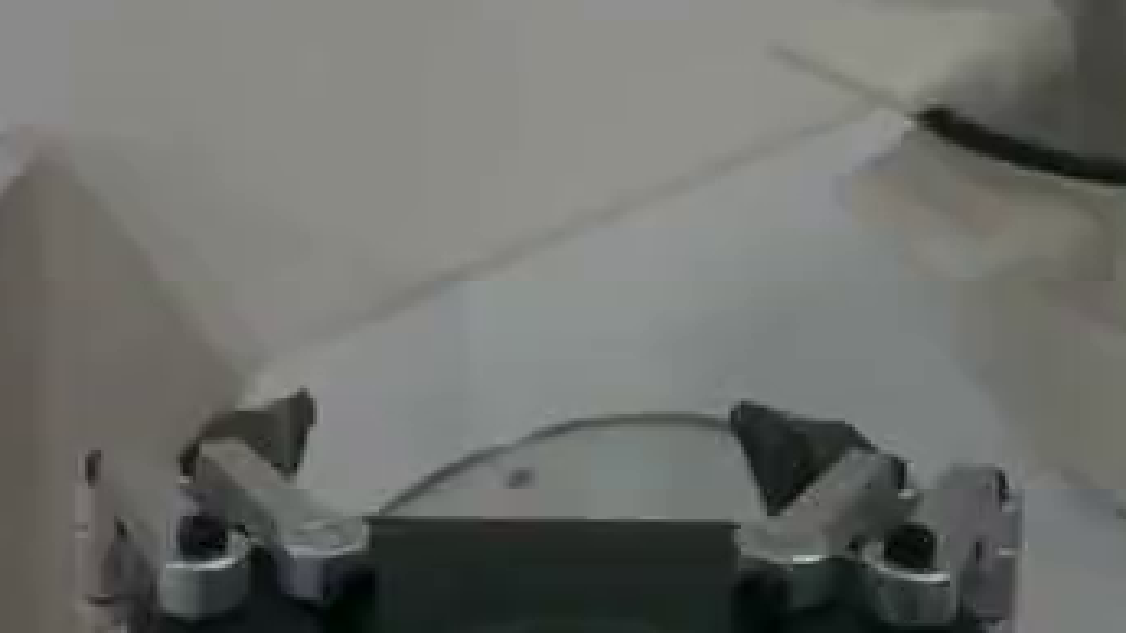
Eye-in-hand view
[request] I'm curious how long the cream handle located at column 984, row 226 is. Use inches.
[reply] 3.1 in
